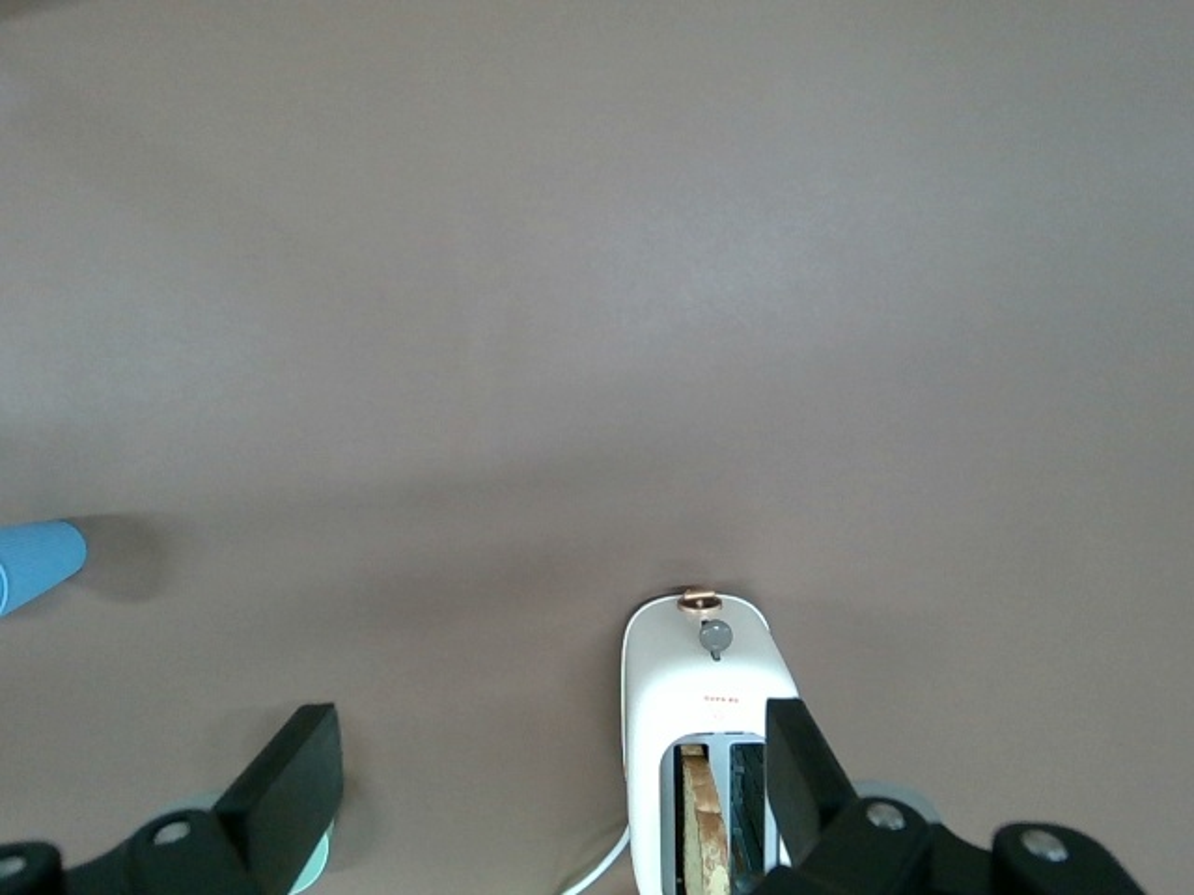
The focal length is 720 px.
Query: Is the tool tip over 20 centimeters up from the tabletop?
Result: yes
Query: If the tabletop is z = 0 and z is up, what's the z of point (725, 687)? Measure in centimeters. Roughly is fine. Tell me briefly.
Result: Measured up from the tabletop, point (725, 687) is at 16 centimeters.
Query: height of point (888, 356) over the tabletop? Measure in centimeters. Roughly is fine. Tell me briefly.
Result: Measured up from the tabletop, point (888, 356) is at 0 centimeters.
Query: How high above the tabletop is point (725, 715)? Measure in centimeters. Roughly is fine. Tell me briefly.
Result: Relative to the tabletop, the height of point (725, 715) is 17 centimeters.
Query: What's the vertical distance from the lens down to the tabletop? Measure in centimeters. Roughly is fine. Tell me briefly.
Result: The camera is 66 centimeters above the tabletop.
